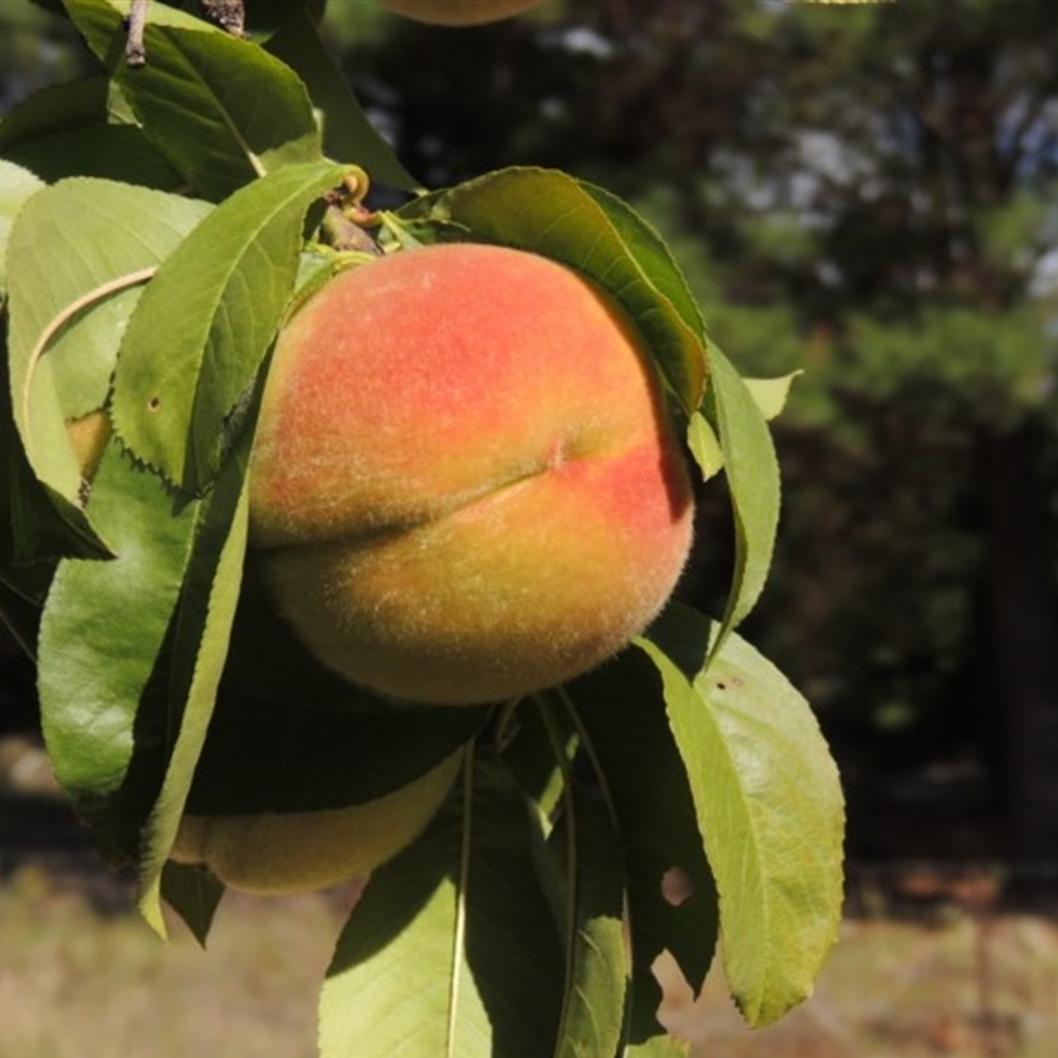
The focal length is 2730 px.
| sensor-to-ripe peach near [464, 478] distance (m) | 0.414 |
| the ripe peach near [464, 478] measured width (m) | 0.070 |
